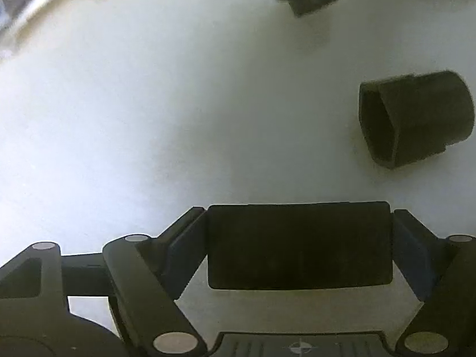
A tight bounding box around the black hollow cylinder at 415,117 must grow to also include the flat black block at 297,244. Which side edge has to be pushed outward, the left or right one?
left
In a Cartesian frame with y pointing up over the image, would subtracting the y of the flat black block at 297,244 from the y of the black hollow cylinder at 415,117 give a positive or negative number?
positive
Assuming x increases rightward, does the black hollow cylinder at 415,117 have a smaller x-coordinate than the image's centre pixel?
no
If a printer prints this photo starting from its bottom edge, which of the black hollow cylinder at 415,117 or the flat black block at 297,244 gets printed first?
the flat black block
